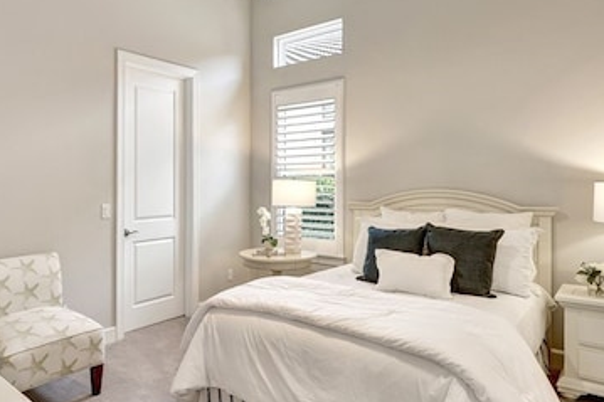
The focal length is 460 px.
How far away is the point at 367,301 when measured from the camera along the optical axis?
2559 mm

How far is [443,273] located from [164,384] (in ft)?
6.48

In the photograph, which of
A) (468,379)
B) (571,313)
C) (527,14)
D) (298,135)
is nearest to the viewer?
(468,379)

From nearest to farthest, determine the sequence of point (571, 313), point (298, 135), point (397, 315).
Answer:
1. point (397, 315)
2. point (571, 313)
3. point (298, 135)

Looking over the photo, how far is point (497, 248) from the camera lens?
3.21 m

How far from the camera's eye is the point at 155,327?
167 inches

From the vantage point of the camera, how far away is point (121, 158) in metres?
3.88

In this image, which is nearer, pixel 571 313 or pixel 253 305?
pixel 253 305

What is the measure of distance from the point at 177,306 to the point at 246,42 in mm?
2963

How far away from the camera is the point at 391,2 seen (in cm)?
420

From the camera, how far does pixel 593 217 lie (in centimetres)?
328

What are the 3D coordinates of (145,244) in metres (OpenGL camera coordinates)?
(-1.48, -0.40, -4.20)

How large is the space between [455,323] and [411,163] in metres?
2.12

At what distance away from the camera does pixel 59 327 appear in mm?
2749

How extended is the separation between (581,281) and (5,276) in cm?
390

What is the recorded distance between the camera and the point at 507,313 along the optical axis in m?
2.70

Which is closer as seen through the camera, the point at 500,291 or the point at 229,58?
the point at 500,291

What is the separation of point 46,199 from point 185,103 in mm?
1726

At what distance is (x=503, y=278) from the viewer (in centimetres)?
314

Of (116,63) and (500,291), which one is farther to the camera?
(116,63)

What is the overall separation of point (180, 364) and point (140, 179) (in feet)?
6.73

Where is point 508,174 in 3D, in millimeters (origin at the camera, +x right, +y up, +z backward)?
(1562, 215, -3678)

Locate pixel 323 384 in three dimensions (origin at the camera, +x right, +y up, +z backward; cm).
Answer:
(9, -84, -216)
